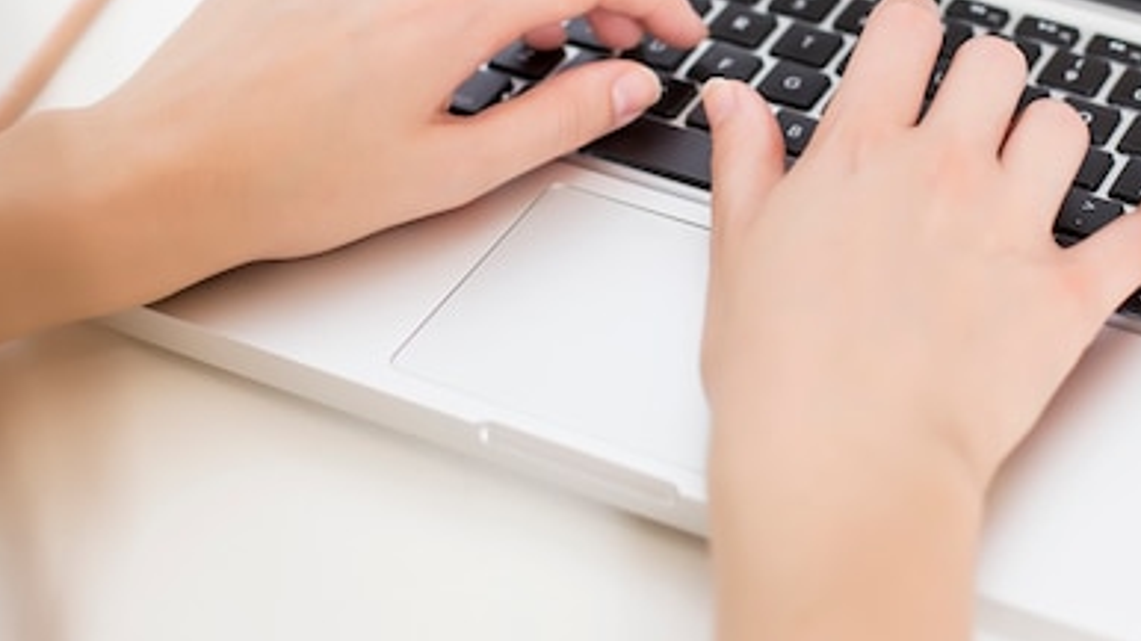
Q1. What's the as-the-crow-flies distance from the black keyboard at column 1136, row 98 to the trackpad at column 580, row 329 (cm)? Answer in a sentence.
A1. The distance from the black keyboard at column 1136, row 98 to the trackpad at column 580, row 329 is 16.5 cm.

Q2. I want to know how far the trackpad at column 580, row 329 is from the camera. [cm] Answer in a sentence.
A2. Relative to the camera, the trackpad at column 580, row 329 sits at a depth of 74.7 cm.

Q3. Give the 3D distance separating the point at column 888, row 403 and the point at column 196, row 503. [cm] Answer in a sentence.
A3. The point at column 888, row 403 and the point at column 196, row 503 are 17.1 cm apart.

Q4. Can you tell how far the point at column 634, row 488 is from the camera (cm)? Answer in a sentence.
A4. Relative to the camera, the point at column 634, row 488 sits at a depth of 71.4 cm.

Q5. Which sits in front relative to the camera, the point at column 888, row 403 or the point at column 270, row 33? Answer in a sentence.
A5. Of the point at column 888, row 403 and the point at column 270, row 33, the lower depth value goes to the point at column 888, row 403.

